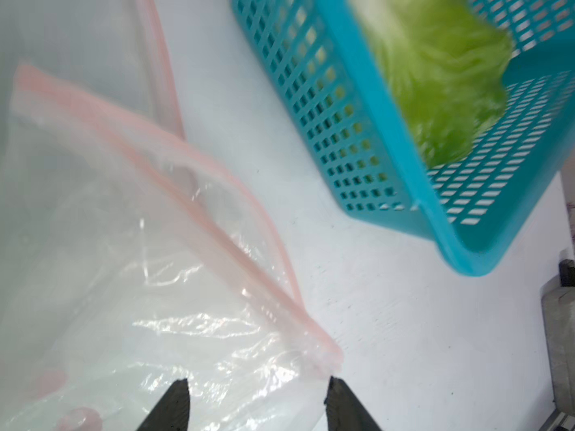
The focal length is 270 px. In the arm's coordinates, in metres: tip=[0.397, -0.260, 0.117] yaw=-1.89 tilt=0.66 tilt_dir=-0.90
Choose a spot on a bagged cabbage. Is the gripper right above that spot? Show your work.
Bagged cabbage: at (442, 54)
Going straight down, the gripper lands at: (201, 326)
Error right in the picture: about 0.126 m
Error up in the picture: about 0.161 m
Picture right, in the arm's axes = (cos(yaw), sin(yaw)) = (cos(-1.89), sin(-1.89)) = (-0.314, -0.949)
Picture up, in the arm's axes = (-sin(yaw), cos(yaw)) = (0.949, -0.314)
Move = error right * picture right + error up * picture up = 0.126 * (-0.314, -0.949) + 0.161 * (0.949, -0.314) = (0.113, -0.170) m
Goal = tip + move = (0.397, -0.260) + (0.113, -0.170) = (0.510, -0.430) m
Length of the move = sqrt(0.113^2 + (-0.170)^2) = 0.204 m
Lined up (within 0.02 m)? 0.204 >= 0.02, so no
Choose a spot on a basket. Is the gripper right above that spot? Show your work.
Basket: at (466, 203)
Going straight down, the gripper lands at: (201, 326)
Error right in the picture: about 0.173 m
Error up in the picture: about 0.081 m
Picture right, in the arm's axes = (cos(yaw), sin(yaw)) = (cos(-1.89), sin(-1.89)) = (-0.314, -0.949)
Picture up, in the arm's axes = (-sin(yaw), cos(yaw)) = (0.949, -0.314)
Move = error right * picture right + error up * picture up = 0.173 * (-0.314, -0.949) + 0.081 * (0.949, -0.314) = (0.023, -0.190) m
Goal = tip + move = (0.397, -0.260) + (0.023, -0.190) = (0.420, -0.450) m
Length of the move = sqrt(0.023^2 + (-0.190)^2) = 0.191 m
Lined up (within 0.02 m)? 0.191 >= 0.02, so no
